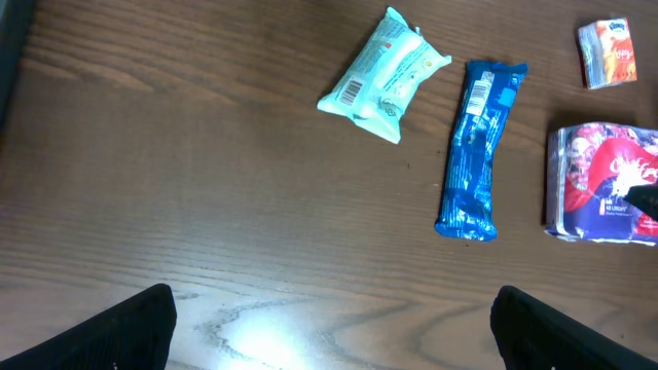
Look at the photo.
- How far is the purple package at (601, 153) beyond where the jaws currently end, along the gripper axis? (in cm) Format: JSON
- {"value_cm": 25.0}
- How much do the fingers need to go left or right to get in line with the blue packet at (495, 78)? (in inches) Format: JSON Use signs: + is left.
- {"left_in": -6.6}
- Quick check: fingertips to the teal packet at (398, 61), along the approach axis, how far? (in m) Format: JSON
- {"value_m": 0.266}
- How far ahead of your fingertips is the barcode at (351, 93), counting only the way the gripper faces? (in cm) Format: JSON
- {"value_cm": 24.5}
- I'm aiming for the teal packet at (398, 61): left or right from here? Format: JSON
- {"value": "right"}
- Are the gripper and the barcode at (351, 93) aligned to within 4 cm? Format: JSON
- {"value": true}
